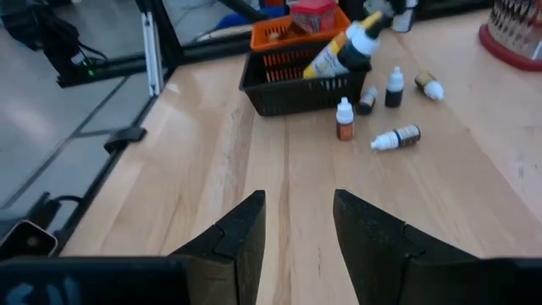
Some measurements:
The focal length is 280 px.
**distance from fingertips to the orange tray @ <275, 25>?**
Approx. 0.45 m.

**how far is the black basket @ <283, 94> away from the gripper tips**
Approx. 0.25 m.

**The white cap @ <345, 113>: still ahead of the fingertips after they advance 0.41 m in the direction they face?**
No.

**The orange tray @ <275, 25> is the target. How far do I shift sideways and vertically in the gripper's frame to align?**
Left 0.01 m; up 0.10 m.

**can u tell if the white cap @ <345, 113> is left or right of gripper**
Right.

